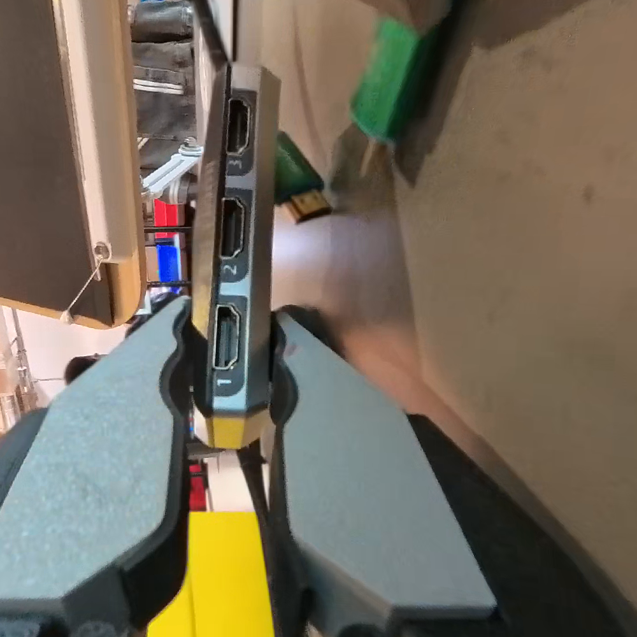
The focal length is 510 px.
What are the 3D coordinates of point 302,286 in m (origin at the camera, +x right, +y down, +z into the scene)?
(-0.009, -0.011, 0.211)

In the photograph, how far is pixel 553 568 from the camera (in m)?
0.07

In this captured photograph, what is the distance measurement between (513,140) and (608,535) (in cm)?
6.0

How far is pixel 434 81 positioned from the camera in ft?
0.37

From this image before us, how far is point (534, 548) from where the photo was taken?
0.07m

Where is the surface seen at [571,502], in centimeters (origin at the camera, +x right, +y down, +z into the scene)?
(3.5, 2.7, 7.9)

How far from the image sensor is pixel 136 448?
8.1cm

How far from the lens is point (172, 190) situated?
1832 millimetres

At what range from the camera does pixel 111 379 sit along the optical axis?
96 millimetres

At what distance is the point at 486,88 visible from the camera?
96 millimetres

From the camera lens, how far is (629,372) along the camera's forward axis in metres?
0.07

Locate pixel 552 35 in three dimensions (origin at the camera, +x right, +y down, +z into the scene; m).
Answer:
(0.031, -0.038, 0.082)

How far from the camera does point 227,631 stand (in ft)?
0.85
